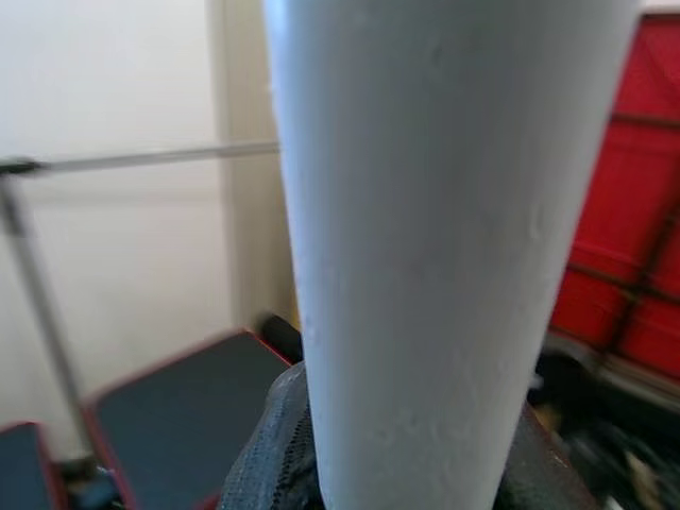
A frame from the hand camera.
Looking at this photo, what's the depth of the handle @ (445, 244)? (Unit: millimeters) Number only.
45

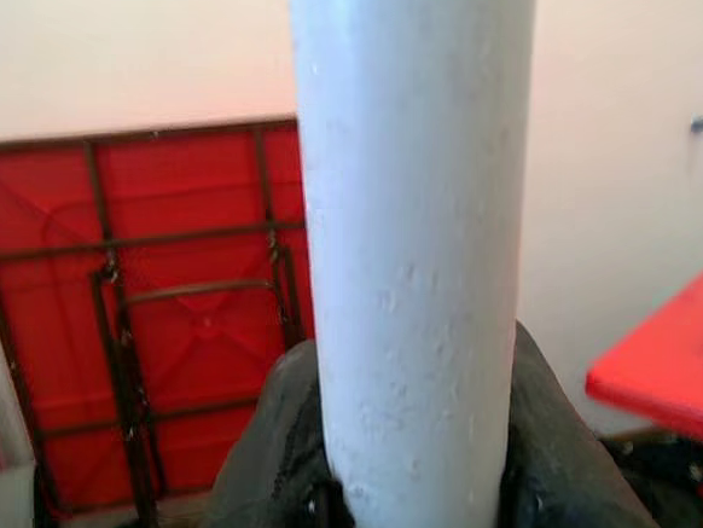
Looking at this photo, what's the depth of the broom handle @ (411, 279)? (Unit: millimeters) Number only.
54

